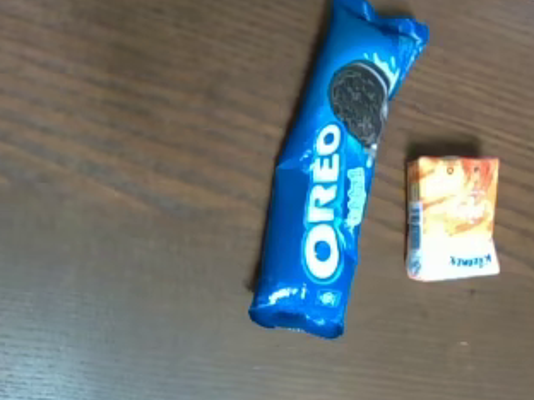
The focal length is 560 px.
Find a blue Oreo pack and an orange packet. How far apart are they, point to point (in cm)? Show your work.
Blue Oreo pack: at (375, 43), depth ≈ 31.1 cm
Orange packet: at (452, 180), depth ≈ 33.1 cm
Gap in the image plane ≈ 8.9 cm
Depth gap = 33.1 - 31.1 = 2.0 cm
Distance = √(gap in the image plane² + depth gap²) = √(8.9² + 2.0²) = 9.1 cm
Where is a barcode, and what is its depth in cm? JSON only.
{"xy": [413, 205], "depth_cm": 33.8}
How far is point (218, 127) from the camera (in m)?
0.32
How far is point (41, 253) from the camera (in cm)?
29.8
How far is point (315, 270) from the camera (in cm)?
31.2
